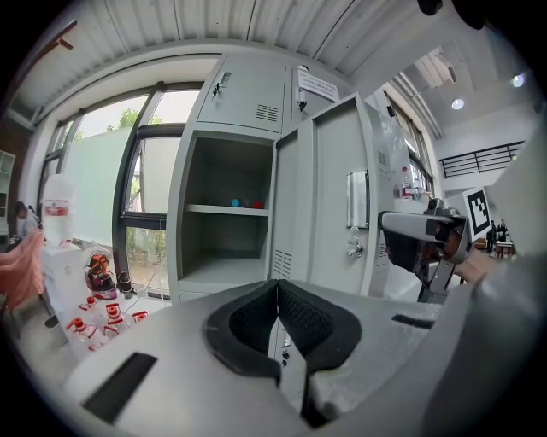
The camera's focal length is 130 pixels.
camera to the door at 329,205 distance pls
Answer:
224 mm
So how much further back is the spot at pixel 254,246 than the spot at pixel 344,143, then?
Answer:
536 mm
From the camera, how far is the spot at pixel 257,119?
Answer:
343 mm
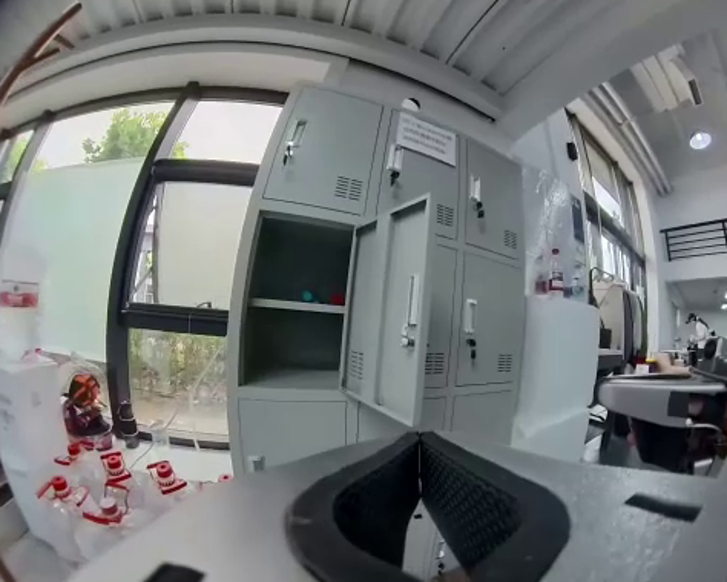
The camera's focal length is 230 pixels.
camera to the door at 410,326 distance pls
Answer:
398 mm
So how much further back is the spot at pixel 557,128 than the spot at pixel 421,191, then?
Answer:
1008 mm
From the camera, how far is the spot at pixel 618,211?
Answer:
2440 mm
